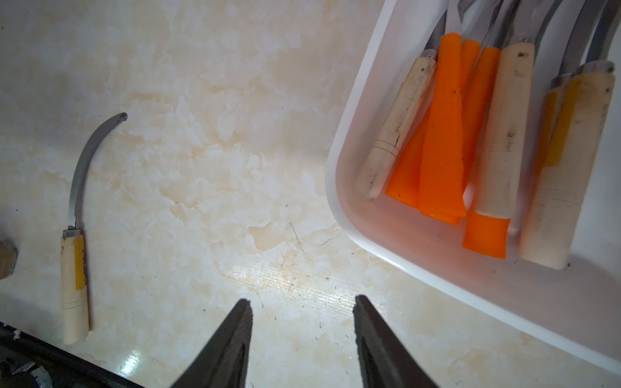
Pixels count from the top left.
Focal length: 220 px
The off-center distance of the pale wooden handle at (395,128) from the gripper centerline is 8 centimetres right.
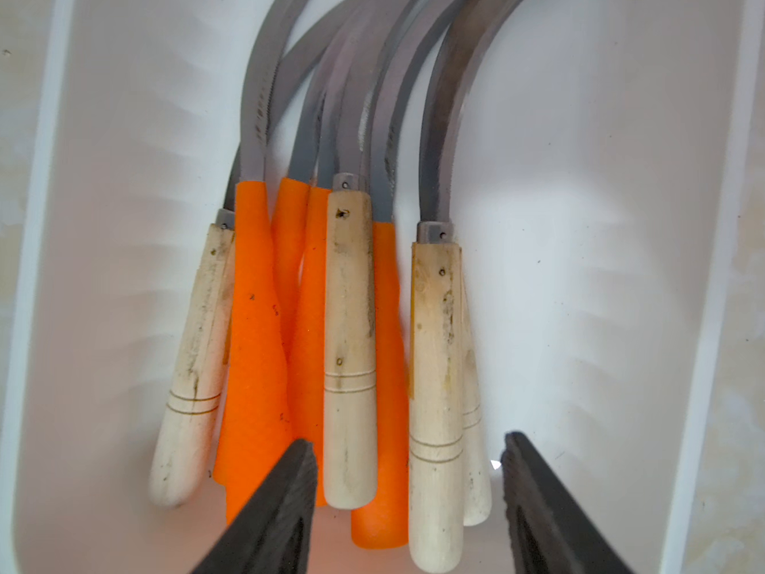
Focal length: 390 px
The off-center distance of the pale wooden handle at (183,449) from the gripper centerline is 11 centimetres left.
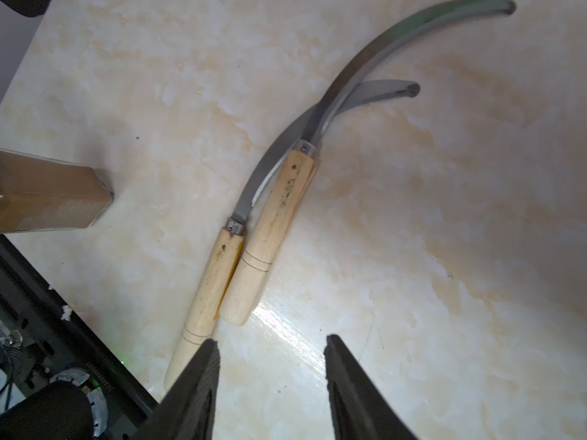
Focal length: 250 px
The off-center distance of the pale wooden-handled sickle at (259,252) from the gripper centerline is 1 centimetre left.
